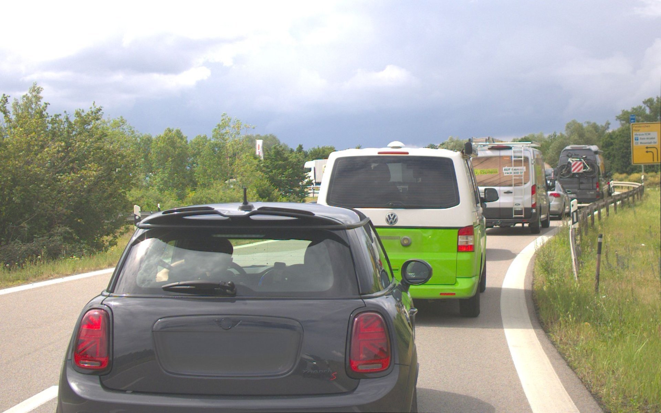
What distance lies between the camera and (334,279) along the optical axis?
212 inches

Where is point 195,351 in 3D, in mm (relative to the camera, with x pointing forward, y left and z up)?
(5267, 595, -660)

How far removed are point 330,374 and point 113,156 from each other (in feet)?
101

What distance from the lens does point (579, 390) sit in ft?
29.0

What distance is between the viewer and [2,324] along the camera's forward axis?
12.9m

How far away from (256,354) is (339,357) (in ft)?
1.21

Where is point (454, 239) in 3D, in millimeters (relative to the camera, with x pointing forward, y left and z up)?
(12507, -1340, -387)

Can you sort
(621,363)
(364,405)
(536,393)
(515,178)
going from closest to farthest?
1. (364,405)
2. (536,393)
3. (621,363)
4. (515,178)

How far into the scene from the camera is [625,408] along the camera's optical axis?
8.11 metres

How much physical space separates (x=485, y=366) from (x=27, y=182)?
22571 millimetres

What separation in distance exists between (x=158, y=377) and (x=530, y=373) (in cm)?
529

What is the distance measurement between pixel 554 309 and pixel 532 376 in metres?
5.00

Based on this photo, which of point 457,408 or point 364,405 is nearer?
point 364,405

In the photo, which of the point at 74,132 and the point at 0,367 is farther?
the point at 74,132

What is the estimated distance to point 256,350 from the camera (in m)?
5.23

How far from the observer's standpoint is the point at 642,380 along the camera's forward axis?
356 inches

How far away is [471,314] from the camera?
12.9 m

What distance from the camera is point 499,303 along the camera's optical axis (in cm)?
1504

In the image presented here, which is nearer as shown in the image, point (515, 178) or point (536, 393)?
point (536, 393)

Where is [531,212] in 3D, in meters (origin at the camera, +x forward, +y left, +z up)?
(32.18, -5.54, -0.28)

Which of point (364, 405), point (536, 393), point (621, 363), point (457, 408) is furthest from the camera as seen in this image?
point (621, 363)

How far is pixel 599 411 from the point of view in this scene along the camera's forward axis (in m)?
8.02

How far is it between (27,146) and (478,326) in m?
19.5
